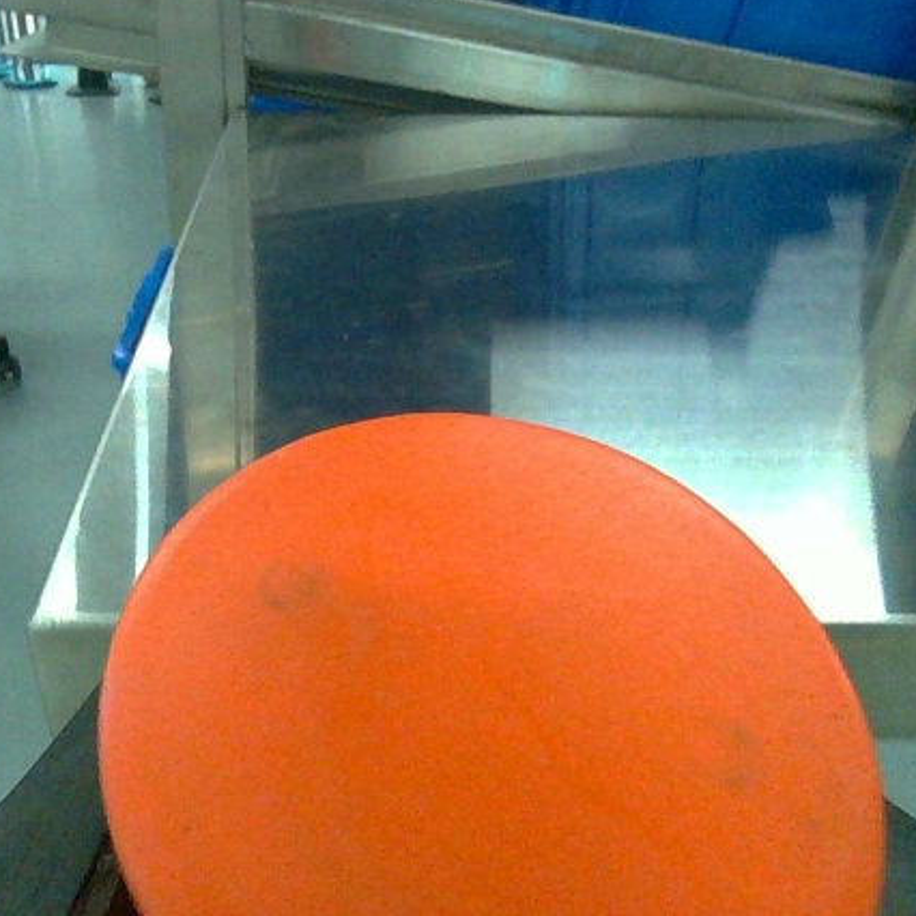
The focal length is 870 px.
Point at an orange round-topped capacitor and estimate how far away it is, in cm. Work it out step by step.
Pixel: (452, 663)
Opposite edges: (108, 665), (839, 665)
Size in the image = 839 - 108 = 731 px
True size ≈ 5.4 cm
Depth = focal length · true size / size in the image = 870 · 5.4 / 731 = 6.4 cm
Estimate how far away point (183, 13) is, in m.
0.636
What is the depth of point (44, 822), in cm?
6.7
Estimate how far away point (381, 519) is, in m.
0.069
